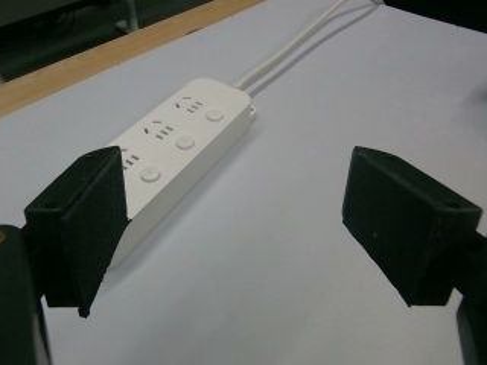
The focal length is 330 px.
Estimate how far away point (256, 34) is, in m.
0.462
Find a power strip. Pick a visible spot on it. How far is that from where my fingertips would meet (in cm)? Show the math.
Where the fingertips would meet: pixel (227, 168), depth ≈ 10.8 cm
Power strip: pixel (178, 140), depth ≈ 27.2 cm
Forward = object depth − fingertip depth = 27.2 − 10.8 = 16.4 cm
Right of the fingertips ≈ -3.3 cm
Down from the fingertips ≈ -3.0 cm
Total distance = √(forward² + right² + down²) = √(16.4² + (-3.3)² + (-3.0)²) = 17.0 cm
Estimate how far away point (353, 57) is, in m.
0.420
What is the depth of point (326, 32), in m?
0.464
